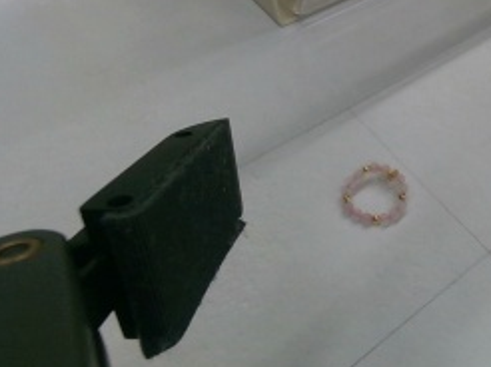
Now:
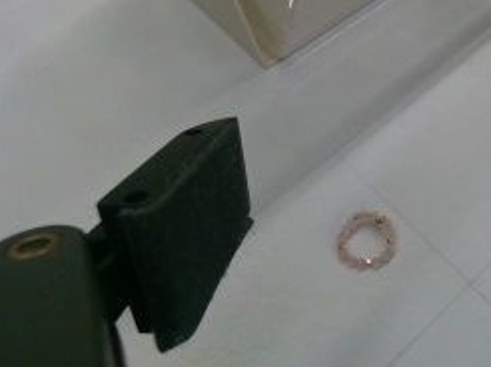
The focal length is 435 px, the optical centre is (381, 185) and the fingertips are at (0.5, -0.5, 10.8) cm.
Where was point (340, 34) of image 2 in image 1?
[361, 6]
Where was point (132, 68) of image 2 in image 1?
[143, 14]
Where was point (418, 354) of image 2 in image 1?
[426, 323]
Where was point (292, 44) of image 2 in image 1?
[310, 6]
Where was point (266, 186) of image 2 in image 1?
[270, 133]
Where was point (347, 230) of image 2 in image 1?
[354, 182]
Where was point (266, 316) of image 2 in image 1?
[252, 265]
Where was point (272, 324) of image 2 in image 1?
[258, 275]
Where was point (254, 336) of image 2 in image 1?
[236, 286]
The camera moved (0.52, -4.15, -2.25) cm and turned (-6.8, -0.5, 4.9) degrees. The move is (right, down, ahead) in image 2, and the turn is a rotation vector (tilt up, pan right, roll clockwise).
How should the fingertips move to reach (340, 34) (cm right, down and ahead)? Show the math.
Match in image 1: (361, 6)
Lens distortion: small
With the camera's turn undone = (361, 6) rotated by (6.8, 0.5, -4.9) degrees = (345, -55)
Disparity in y = -55 - 34 = -89 px
Pixels from centre = -55 - 185 = -240 px
Depth = (focal length * move down - pixels from centre * move ahead) / disparity = (435 * (-4.15) - (-240) * (-2.25)) / (-89) = (-1805.25 - 540) / (-89) = -2345.25 / (-89) = 26.4 cm
Right of the camera = (x - centre x) * depth / focal length = (340 - 381) * 26.4 / 435 = -2.5 cm
Down from the camera = (y - centre y) * depth / focal length = (34 - 185) * 26.4 / 435 = -9.2 cm
Offset = (right, down, depth) - fingertips = (-2.5, -9.2, 26.4) - (0.5, -0.5, 10.8) = (-3.0, -8.7, 15.6) cm
Between the fingers? no
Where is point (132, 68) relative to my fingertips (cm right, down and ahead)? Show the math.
Match in image 1: (143, 14)
Lens distortion: small
With the camera's turn undone = (143, 14) rotated by (6.8, 0.5, -4.9) degrees = (119, -25)
Disparity in y = -25 - 68 = -93 px
Pixels from centre = -25 - 185 = -210 px
Depth = (focal length * move down - pixels from centre * move ahead) / disparity = (435 * (-4.15) - (-210) * (-2.25)) / (-93) = (-1805.25 - 472.5) / (-93) = -2277.75 / (-93) = 24.5 cm
Right of the camera: about -14.2 cm
Down from the camera: about -6.7 cm
Offset = (right, down, depth) - fingertips = (-14.2, -6.7, 24.5) - (0.5, -0.5, 10.8) = (-14.7, -6.2, 13.7) cm
Between the fingers? no
